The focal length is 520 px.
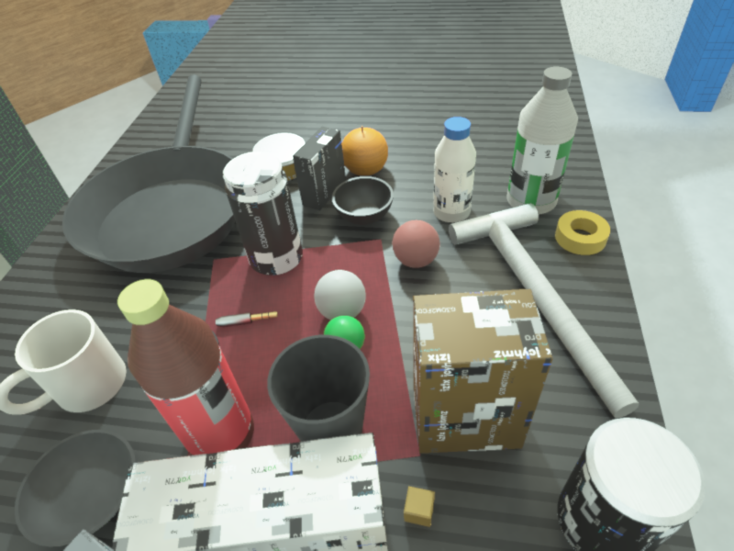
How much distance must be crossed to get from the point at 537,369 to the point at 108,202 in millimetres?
640

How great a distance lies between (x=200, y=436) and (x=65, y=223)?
0.394 meters

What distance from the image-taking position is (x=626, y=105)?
8.044 feet

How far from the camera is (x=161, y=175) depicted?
787mm

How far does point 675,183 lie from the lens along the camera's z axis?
204.9cm

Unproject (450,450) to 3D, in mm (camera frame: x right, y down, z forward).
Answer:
(75, 159, 477)

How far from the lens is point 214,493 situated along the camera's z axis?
39.6cm

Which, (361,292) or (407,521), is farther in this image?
(361,292)

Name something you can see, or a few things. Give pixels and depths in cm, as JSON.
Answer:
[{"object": "bowl", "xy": [362, 199], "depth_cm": 72.6}, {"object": "bottle", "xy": [543, 143], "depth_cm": 61.5}]

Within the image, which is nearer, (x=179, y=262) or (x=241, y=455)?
(x=241, y=455)

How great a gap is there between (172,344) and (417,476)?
0.243 m

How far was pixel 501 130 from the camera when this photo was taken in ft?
2.724

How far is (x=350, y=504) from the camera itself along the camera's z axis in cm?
38.4

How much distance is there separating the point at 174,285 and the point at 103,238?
0.149m

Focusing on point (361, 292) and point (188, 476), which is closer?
point (188, 476)

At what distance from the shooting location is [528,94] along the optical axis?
901 mm

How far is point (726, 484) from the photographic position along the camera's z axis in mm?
1275

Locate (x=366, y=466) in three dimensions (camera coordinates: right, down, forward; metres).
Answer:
(0.000, 0.146, 0.402)
